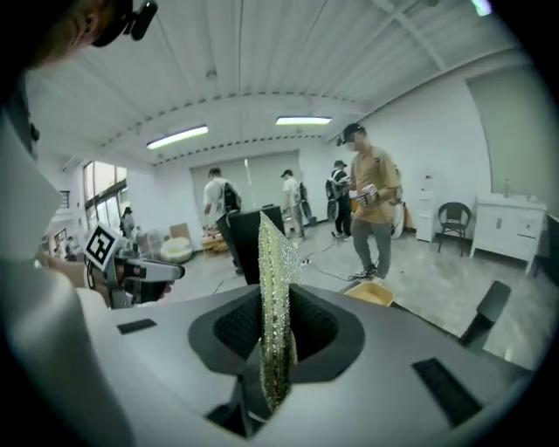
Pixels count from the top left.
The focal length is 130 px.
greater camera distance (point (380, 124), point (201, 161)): point (201, 161)
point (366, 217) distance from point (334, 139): 3.76 m
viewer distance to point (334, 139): 3.70 m
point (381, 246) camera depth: 1.17 m
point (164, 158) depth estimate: 2.84 m
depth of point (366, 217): 1.17 m
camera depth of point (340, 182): 2.40 m
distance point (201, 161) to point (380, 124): 4.83 m
